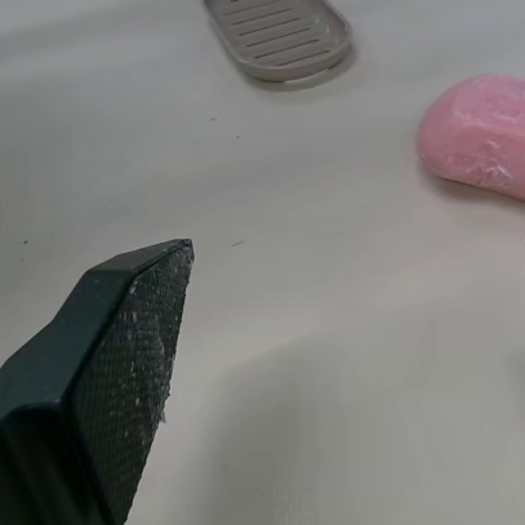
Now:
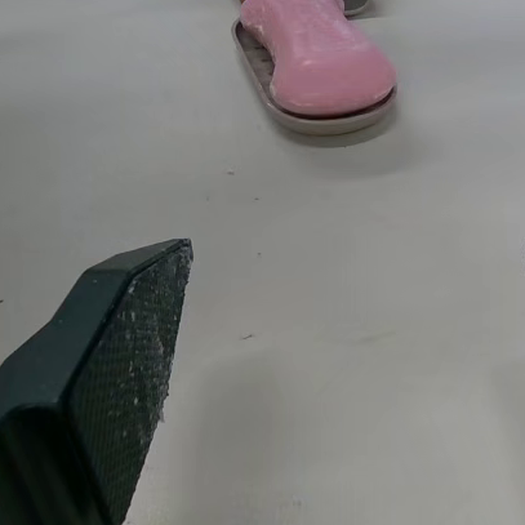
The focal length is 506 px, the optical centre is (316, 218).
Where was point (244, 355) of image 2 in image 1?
[288, 291]
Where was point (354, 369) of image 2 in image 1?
[383, 289]
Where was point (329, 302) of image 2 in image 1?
[353, 239]
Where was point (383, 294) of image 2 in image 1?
[399, 225]
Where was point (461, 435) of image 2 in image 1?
[482, 326]
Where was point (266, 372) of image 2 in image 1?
[309, 302]
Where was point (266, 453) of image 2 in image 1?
[322, 363]
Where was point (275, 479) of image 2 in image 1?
[333, 381]
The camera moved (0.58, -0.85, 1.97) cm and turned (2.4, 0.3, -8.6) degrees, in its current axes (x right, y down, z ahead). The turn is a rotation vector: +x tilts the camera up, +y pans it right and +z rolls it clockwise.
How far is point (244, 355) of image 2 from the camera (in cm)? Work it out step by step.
In image 1: (288, 291)
Lens distortion: small
Without the rotation = (288, 291) rotated by (-2.4, -0.3, 8.6) degrees = (273, 307)
Shift in y = 307 - 355 = -48 px
Pixels from centre = 307 - 218 = 89 px
Depth = (focal length * move down - pixels from centre * move ahead) / shift = (506 * (-0.85) - 89 * 1.97) / (-48) = (-430.1 - 175.33) / (-48) = -605.43 / (-48) = 12.6 cm
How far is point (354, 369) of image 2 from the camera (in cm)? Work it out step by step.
In image 1: (383, 289)
Lens distortion: small
Without the rotation = (383, 289) rotated by (-2.4, -0.3, 8.6) degrees = (368, 320)
Shift in y = 320 - 369 = -49 px
Pixels from centre = 320 - 218 = 102 px
Depth = (focal length * move down - pixels from centre * move ahead) / shift = (506 * (-0.85) - 102 * 1.97) / (-49) = (-430.1 - 200.94) / (-49) = -631.04 / (-49) = 12.9 cm
